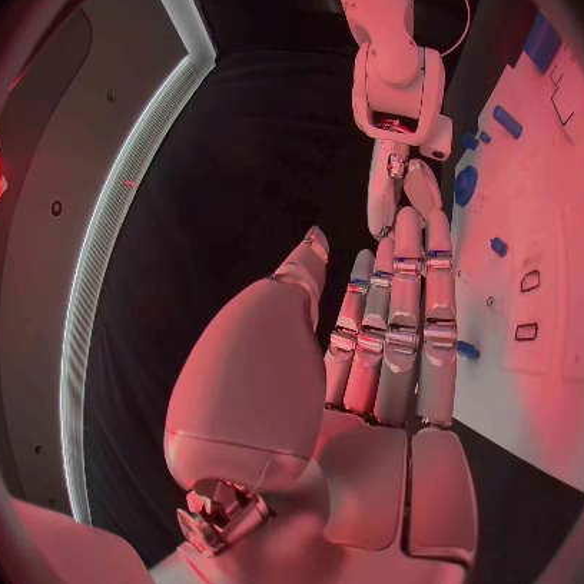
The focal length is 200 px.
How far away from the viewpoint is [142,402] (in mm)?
687

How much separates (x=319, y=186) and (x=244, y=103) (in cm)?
62.1

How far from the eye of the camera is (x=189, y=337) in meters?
0.674

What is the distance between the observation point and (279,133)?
71.0cm

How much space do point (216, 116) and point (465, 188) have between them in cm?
112.3

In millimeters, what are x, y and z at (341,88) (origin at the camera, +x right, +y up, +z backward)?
(212, 747, -681)

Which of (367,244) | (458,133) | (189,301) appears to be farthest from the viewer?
(189,301)

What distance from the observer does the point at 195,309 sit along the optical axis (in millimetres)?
684

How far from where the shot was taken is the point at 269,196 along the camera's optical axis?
672 mm

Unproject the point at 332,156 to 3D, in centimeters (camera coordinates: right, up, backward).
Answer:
(14.4, 39.7, -63.6)

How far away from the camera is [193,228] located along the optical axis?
74.4 cm

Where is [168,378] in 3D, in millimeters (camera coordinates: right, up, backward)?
(-507, -278, -673)

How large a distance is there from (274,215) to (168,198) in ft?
2.020

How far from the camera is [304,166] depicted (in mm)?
657

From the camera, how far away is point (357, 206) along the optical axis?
591 mm

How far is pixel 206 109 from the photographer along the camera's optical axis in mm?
897

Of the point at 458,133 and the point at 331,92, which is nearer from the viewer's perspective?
the point at 458,133

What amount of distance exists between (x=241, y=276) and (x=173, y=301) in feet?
1.066

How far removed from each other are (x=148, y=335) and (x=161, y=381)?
0.585 feet

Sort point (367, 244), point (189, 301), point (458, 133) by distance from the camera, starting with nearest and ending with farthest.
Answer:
point (458, 133) < point (367, 244) < point (189, 301)

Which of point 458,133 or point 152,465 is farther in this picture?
point 152,465

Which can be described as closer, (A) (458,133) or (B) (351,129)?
(A) (458,133)

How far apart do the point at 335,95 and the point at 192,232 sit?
2.578 ft
